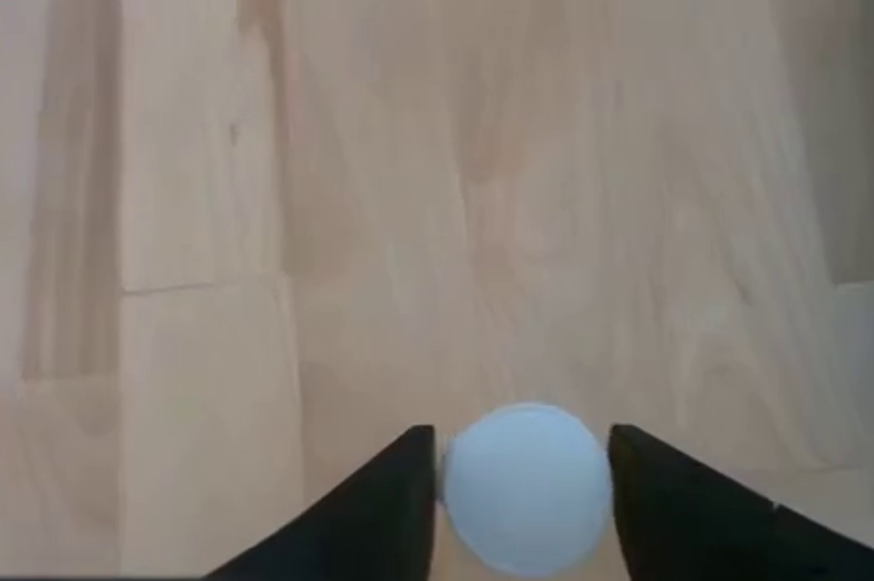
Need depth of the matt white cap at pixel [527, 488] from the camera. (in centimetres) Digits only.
9.3
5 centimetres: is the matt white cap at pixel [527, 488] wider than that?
Nope.
